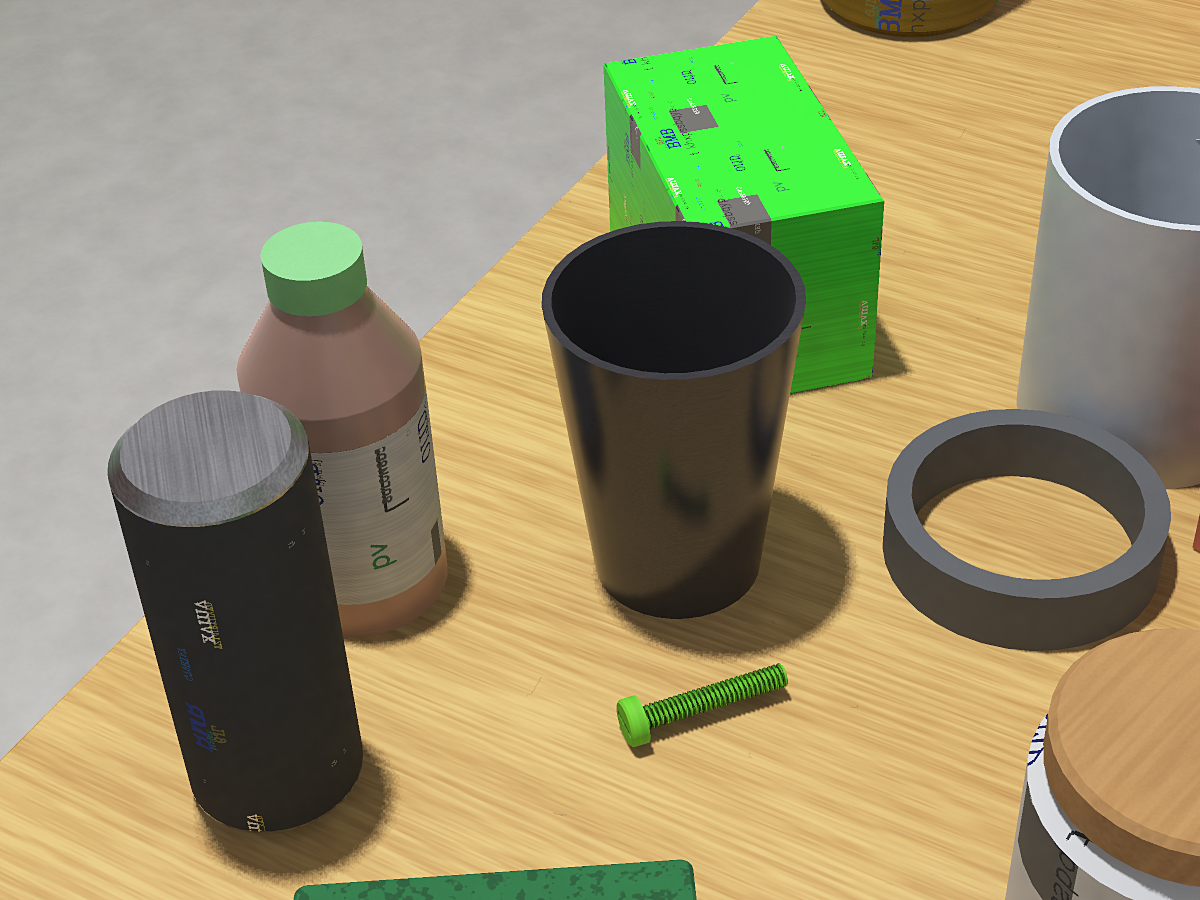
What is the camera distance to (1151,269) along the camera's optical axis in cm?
63.5

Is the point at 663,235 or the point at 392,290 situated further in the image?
the point at 392,290

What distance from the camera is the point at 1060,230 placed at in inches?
25.82

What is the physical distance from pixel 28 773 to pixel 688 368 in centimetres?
24.7

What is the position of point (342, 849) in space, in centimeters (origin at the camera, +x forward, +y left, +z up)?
(58.8, 7.6, -11.8)

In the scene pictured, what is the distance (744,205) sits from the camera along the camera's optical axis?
69.1 cm

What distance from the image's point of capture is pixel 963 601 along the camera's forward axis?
0.634 metres

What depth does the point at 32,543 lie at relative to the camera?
1.758 m

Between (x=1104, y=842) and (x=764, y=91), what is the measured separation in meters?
0.370

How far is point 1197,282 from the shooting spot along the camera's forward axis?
24.97 inches

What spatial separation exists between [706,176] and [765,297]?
95mm

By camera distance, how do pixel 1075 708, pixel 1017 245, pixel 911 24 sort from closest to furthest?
pixel 1075 708 → pixel 1017 245 → pixel 911 24

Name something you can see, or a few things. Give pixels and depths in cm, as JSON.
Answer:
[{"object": "cup", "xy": [675, 433], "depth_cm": 58.9}, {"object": "bottle", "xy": [353, 422], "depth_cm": 59.5}]

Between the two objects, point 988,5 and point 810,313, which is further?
point 988,5

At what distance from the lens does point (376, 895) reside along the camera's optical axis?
52.6cm

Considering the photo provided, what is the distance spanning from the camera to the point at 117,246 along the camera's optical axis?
82.72 inches

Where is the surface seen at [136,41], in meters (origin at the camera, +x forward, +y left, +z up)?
(2.431, 0.568, 0.501)

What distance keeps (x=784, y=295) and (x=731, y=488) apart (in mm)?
62
